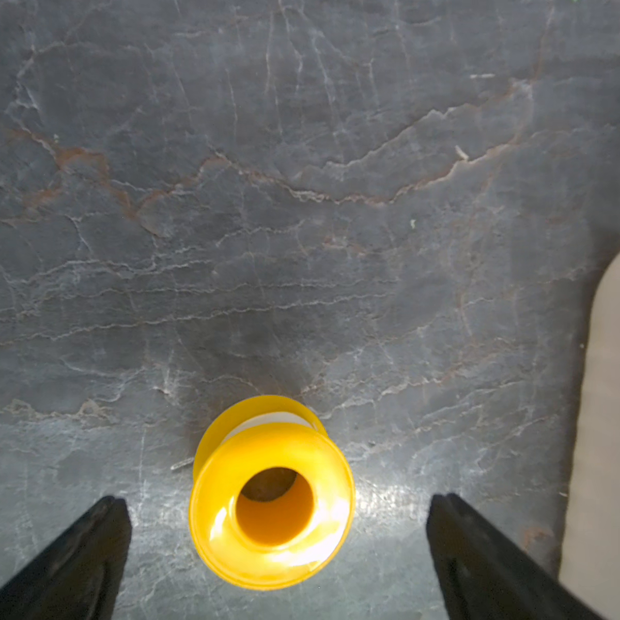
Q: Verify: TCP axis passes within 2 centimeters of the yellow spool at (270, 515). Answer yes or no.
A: No.
